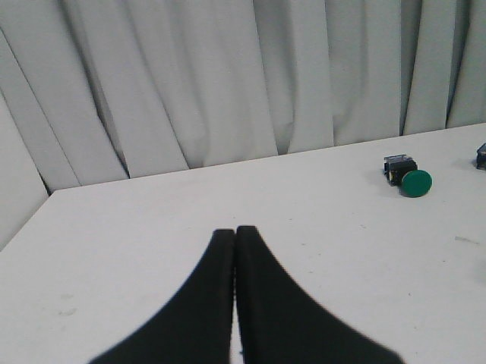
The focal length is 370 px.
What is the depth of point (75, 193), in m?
0.714
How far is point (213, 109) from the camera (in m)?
0.637
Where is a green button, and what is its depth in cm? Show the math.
Position in the image: (418, 181)
Endpoints: (402, 183), (431, 183)
Size in pixels = 431 - 402 = 29 px
Physical size ≈ 3.7 cm
Distance = focal length × physical size / size in pixels = 370 × 3.7 / 29 = 47.2 cm
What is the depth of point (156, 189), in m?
0.684
